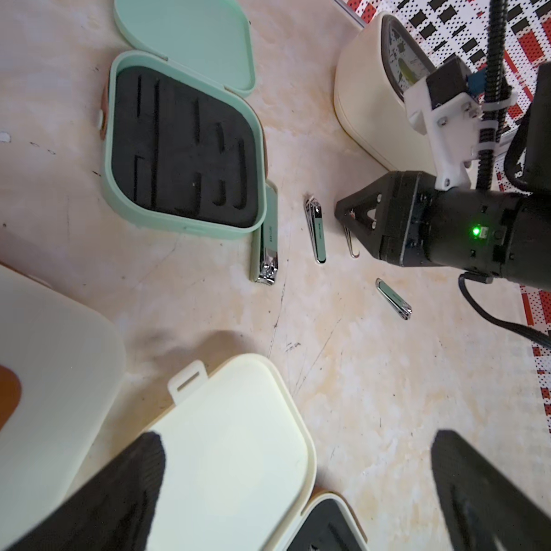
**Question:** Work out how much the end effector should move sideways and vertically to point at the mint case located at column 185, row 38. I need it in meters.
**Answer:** 0.082 to the left and 0.130 up

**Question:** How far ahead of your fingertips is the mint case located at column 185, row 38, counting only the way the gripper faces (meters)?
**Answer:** 0.218

